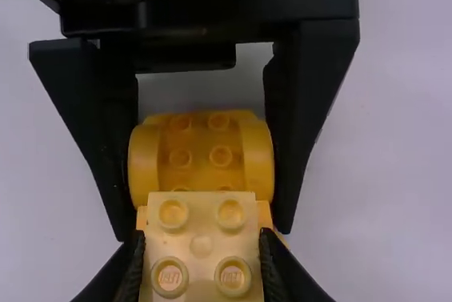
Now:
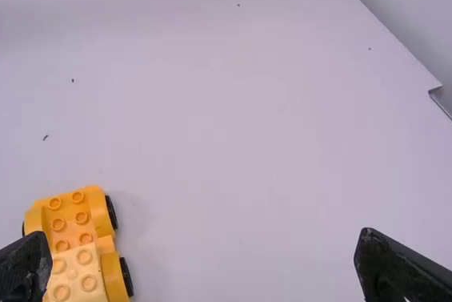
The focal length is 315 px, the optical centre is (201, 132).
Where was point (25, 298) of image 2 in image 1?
on the gripper
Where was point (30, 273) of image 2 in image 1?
on the gripper
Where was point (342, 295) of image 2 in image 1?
out of view
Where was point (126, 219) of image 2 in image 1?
hidden
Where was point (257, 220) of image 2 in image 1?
out of view
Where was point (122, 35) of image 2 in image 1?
out of view
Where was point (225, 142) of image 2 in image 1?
out of view
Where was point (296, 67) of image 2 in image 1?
out of view
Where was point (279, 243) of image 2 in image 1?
out of view
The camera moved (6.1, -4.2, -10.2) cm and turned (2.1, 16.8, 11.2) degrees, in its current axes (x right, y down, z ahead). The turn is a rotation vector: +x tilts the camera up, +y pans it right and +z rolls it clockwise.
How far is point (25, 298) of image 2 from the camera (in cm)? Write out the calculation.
In image 1: it moves with the camera, so can't triangulate
Depth by eye ≈ 8.3 cm
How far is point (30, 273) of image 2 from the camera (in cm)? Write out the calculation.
In image 1: it moves with the camera, so can't triangulate
Depth by eye ≈ 8.4 cm
